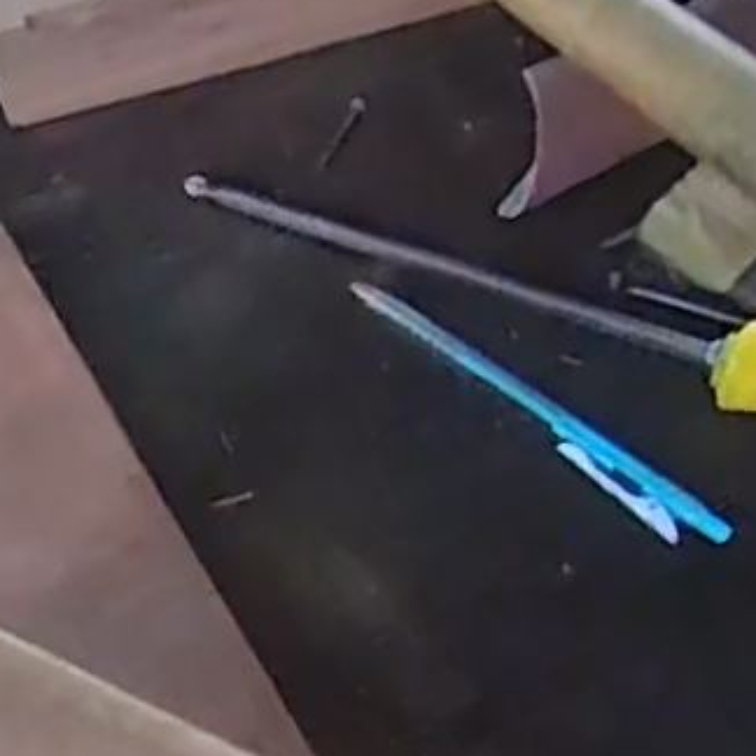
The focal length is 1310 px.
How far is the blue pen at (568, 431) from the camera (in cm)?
40.6
